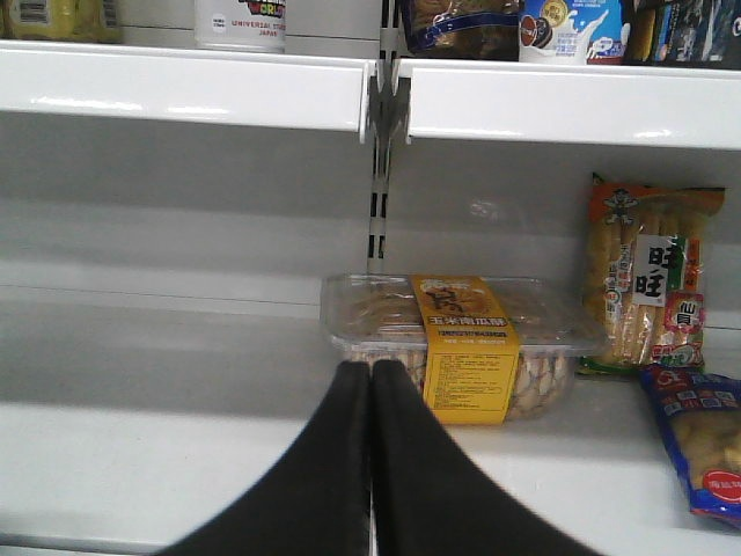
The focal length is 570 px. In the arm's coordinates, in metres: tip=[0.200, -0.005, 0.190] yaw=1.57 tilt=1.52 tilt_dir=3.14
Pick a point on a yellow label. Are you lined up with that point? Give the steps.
Yellow label: pixel (463, 349)
Where the gripper would land, going straight down: below the picture
Error right in the picture ≈ 0.087 m
Error up in the picture ≈ 0.281 m
Picture right, in the arm's axes = (cos(yaw), sin(yaw)) = (cos(1.57), sin(1.57)) = (0.001, 1.000)
Picture up, in the arm's axes = (-sin(yaw), cos(yaw)) = (-1.000, 0.001)
Move = error right × picture right + error up × picture up = 0.087 × (0.001, 1.000) + 0.281 × (-1.000, 0.001) = (-0.281, 0.087) m
Target = tip + move = (0.200, -0.005) + (-0.281, 0.087) = (-0.081, 0.082) m
Length of the move = √((-0.281)² + 0.087²) = 0.294 m
Lined up (within 0.02 m)? 0.294 ≥ 0.02, so no
